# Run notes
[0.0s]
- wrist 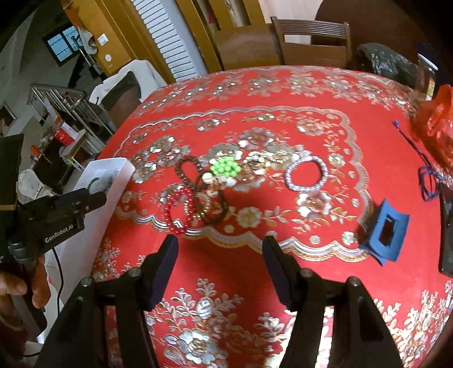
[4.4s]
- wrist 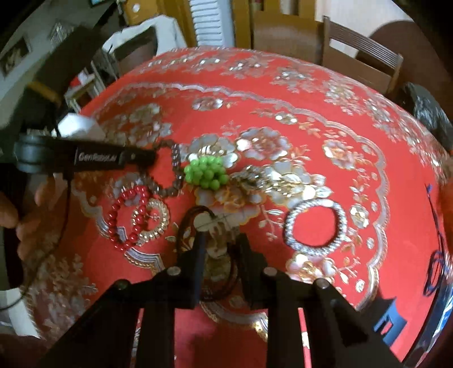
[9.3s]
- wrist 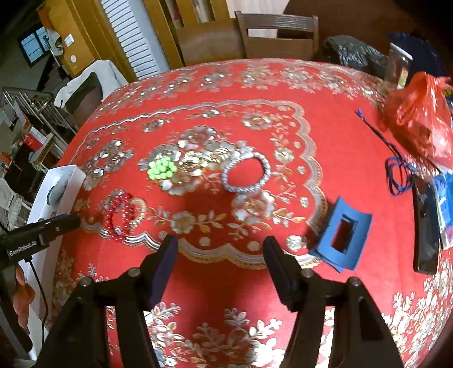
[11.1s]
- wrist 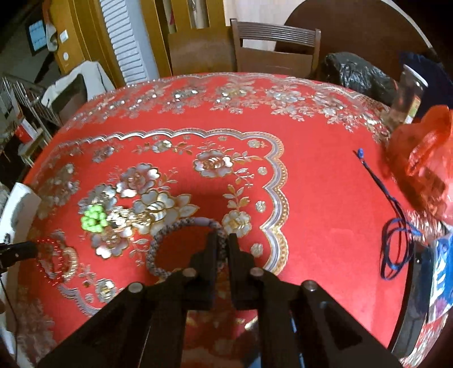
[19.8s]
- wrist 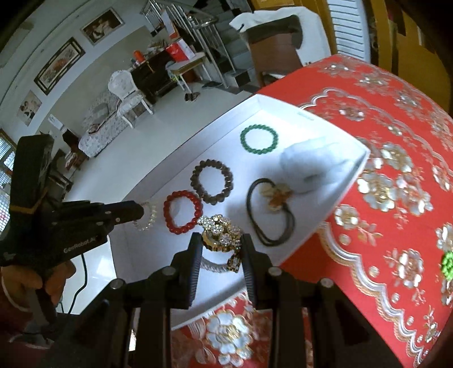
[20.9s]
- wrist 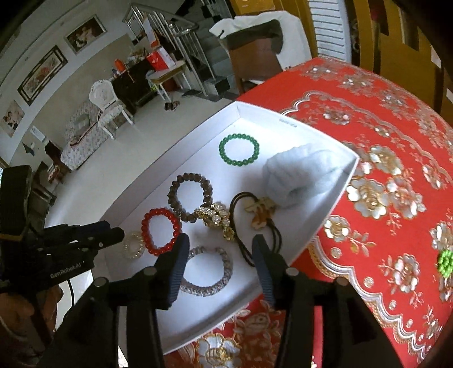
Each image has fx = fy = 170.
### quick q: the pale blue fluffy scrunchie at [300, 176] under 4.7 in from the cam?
no

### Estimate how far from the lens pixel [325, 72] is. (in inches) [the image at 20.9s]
11.8 in

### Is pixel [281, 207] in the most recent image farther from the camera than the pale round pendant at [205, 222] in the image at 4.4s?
yes

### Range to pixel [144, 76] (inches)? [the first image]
31.8 in

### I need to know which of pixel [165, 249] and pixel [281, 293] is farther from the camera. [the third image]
pixel [165, 249]

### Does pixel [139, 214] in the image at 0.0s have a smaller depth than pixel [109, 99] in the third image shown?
yes

